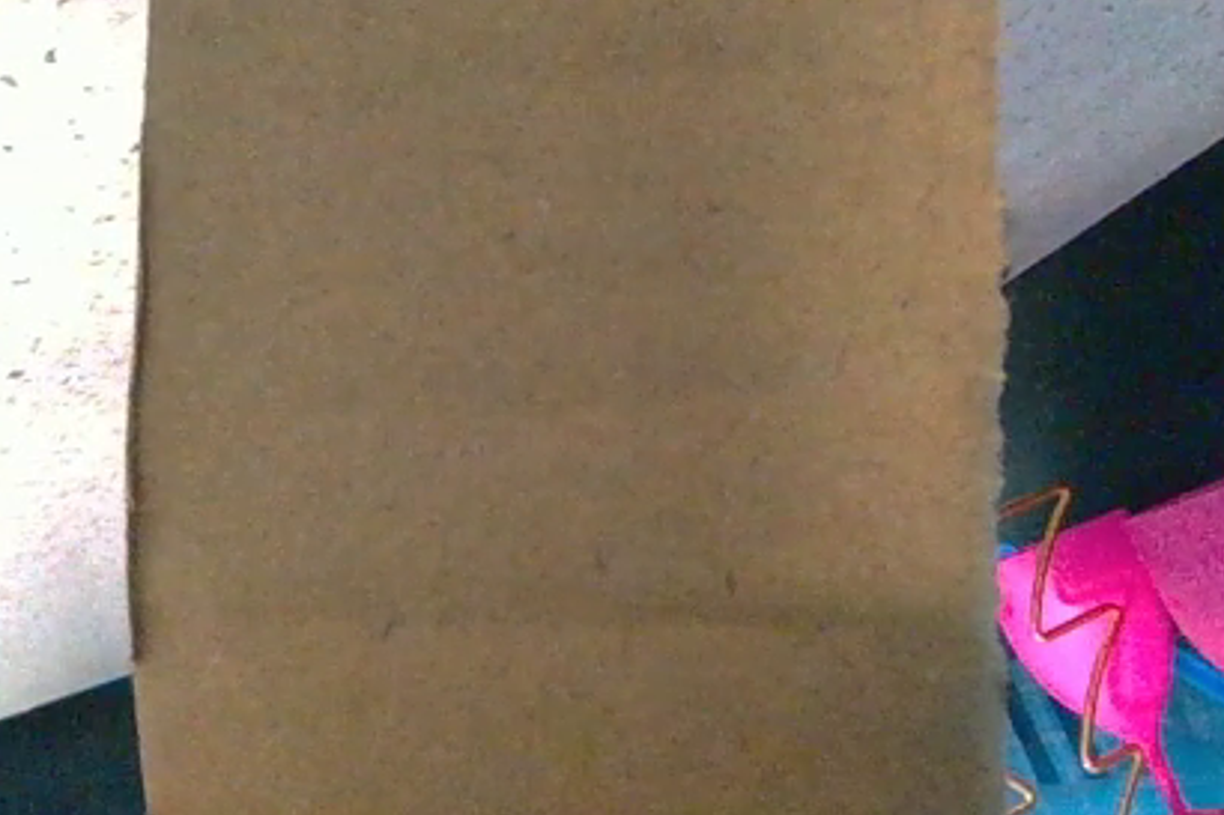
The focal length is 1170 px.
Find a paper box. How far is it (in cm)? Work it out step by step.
Location: (559, 374)
Endpoints: (132, 492), (992, 492)
Apparent span = 992 - 132 = 860 px
Real span ≈ 5.0 cm
Distance from the camera = focal length · real span / apparent span = 1170 · 5.0 / 860 = 6.8 cm
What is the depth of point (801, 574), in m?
0.06
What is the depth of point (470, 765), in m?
0.07
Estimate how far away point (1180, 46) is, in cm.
37.3
